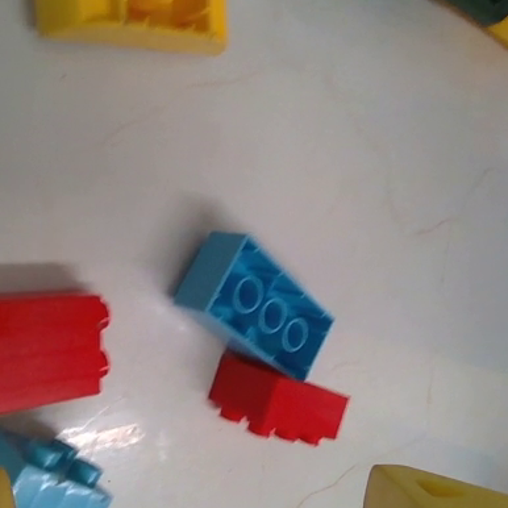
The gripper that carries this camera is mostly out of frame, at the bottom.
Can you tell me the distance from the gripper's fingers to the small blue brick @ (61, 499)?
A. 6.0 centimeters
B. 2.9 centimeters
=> A. 6.0 centimeters
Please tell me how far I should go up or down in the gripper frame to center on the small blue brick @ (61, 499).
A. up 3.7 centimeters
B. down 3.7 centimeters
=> B. down 3.7 centimeters
